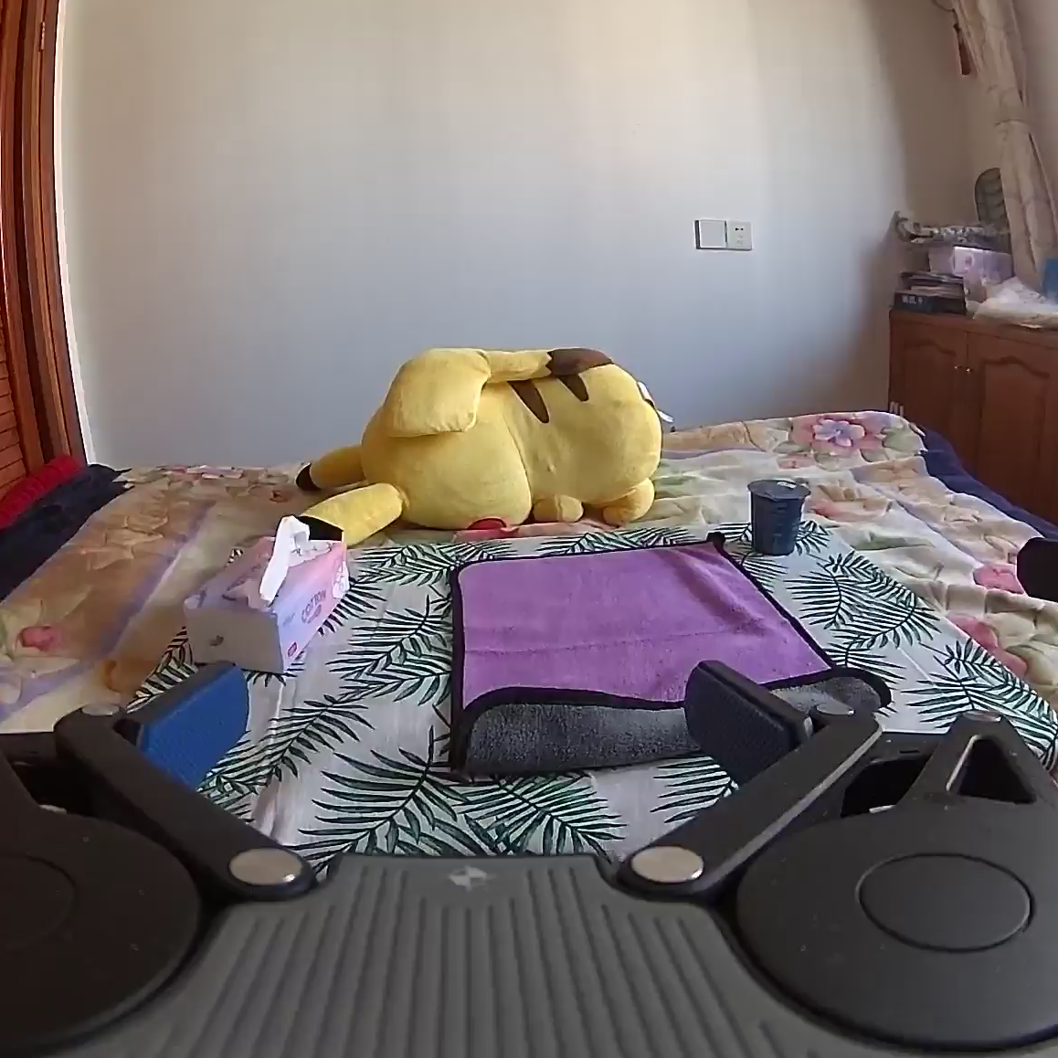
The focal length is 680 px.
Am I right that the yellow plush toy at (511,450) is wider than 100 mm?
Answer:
yes
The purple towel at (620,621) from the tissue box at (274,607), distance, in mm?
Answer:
~275 mm
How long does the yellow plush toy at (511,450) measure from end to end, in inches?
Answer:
~15.0 in
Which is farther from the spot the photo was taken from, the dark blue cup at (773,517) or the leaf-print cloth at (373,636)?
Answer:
the dark blue cup
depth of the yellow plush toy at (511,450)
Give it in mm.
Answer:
~830 mm
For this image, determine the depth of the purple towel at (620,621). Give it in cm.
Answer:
~54.5 cm
